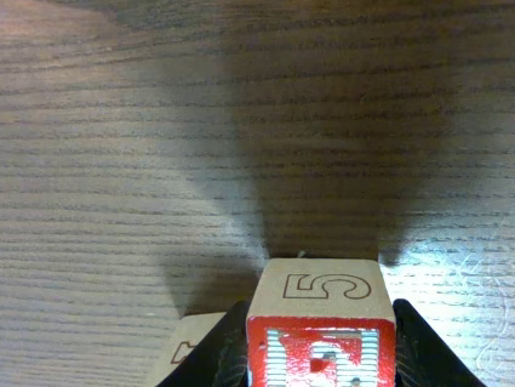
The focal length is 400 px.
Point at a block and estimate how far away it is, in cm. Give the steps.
Location: (320, 317)
Edge pixels: (247, 330), (395, 330)
Size in pixels = 395 - 247 = 148 px
Actual size ≈ 2.9 cm
Distance = focal length * actual size / size in pixels = 400 * 2.9 / 148 = 7.8 cm
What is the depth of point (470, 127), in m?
0.088
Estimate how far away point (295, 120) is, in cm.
9.2
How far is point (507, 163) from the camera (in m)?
0.090
